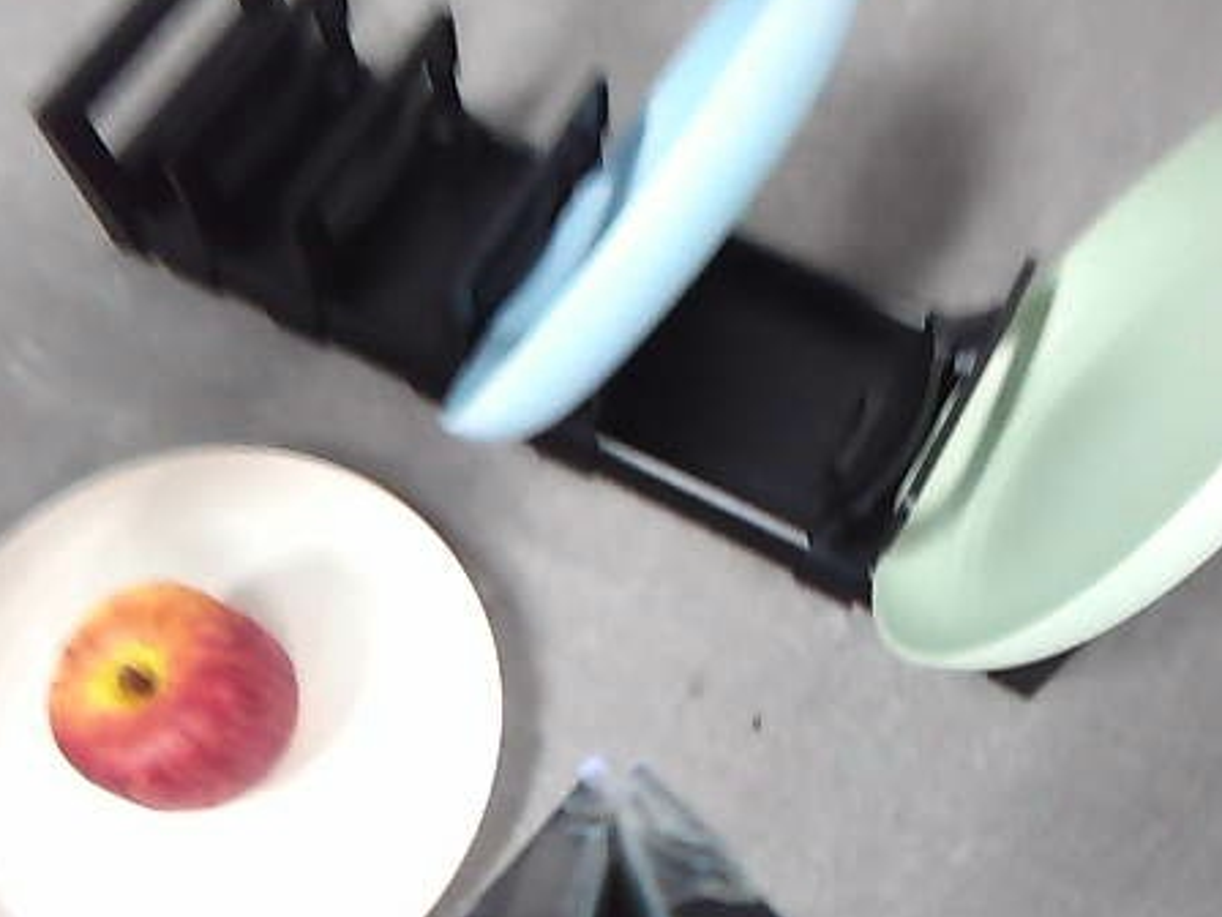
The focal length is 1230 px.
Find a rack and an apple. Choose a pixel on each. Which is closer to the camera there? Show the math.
Rack: at (380, 206), depth: about 48.9 cm
Apple: at (178, 697), depth: about 36.6 cm
Depths: 36.6 < 48.9
Closer: apple
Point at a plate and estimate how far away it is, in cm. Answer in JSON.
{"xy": [336, 792], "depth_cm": 42.2}
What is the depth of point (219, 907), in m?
0.406
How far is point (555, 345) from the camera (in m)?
0.326
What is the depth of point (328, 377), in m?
0.485
